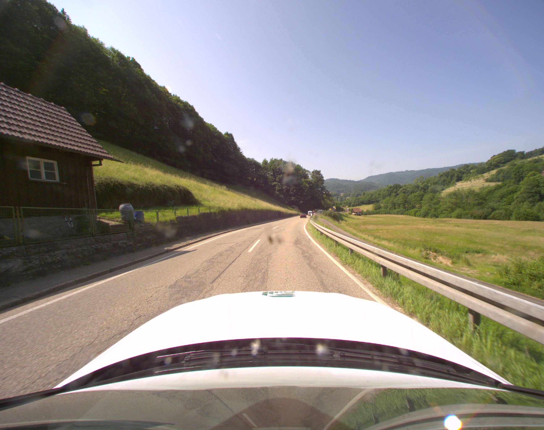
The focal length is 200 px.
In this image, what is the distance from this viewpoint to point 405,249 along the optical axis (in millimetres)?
28684

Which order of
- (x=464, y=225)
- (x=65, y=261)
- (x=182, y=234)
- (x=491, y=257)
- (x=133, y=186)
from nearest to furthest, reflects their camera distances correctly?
(x=65, y=261), (x=182, y=234), (x=133, y=186), (x=491, y=257), (x=464, y=225)

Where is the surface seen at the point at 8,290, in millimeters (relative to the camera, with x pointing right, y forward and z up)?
(-5738, 4362, -1619)

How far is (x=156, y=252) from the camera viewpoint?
28.4ft

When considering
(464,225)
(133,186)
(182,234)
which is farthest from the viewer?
(464,225)

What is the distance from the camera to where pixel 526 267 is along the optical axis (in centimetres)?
1792

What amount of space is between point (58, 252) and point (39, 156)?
13.1 ft

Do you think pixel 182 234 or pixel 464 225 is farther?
pixel 464 225

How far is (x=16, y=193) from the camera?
6.42m

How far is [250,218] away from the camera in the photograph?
30315mm

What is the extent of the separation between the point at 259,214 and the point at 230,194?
8.22 m

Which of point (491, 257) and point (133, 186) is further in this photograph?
point (491, 257)

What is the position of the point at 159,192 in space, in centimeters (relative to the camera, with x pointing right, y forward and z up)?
(-970, 1699, 176)

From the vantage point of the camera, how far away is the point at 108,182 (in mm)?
12721

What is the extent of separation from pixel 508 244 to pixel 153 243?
5931cm

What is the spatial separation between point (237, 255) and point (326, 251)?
11.6 ft

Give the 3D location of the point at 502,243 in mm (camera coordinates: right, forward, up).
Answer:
(45785, 41166, -5899)

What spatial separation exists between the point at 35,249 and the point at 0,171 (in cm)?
322

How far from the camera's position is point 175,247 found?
973 centimetres

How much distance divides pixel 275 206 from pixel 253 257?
51.2 metres

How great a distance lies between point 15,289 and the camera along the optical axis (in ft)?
14.4

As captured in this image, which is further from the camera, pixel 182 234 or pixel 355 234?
pixel 355 234

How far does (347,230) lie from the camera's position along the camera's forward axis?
136 ft
